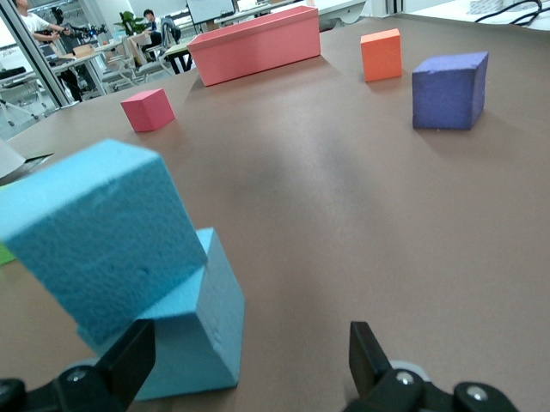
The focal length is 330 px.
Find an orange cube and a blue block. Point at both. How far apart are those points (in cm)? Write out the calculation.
Orange cube: pixel (381, 47), depth ≈ 53.0 cm
Blue block: pixel (98, 225), depth ≈ 12.4 cm
Difference across the image ≈ 35.2 cm
Depth difference = 53.0 − 12.4 = 40.6 cm
Distance = √(difference across the image² + depth difference²) = √(35.2² + 40.6²) = 53.7 cm
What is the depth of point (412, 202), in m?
0.27
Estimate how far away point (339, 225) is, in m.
0.27
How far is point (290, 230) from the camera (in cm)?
27.6
